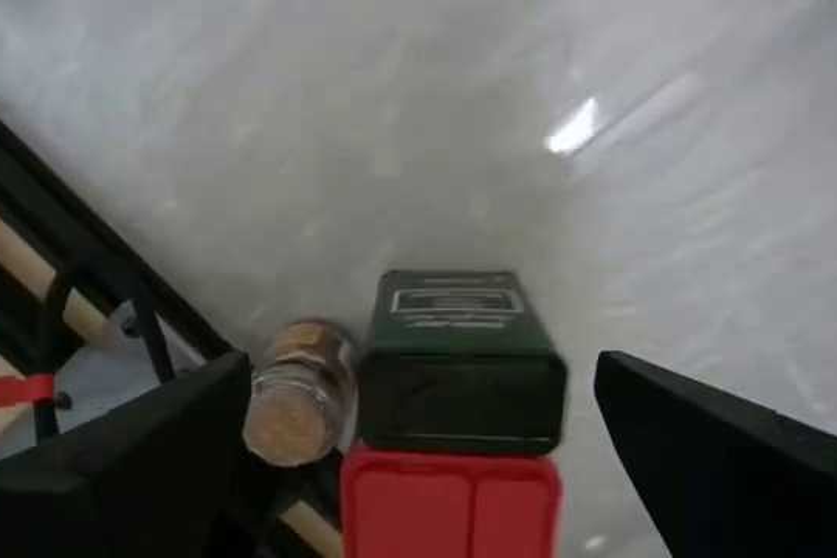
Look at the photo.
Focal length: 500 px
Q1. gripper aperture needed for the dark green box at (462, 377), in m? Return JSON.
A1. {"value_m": 0.056}

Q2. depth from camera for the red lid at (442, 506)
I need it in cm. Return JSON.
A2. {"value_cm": 15.9}

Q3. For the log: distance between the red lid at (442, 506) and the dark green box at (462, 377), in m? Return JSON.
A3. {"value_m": 0.046}

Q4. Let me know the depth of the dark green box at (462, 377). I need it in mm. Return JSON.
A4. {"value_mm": 144}

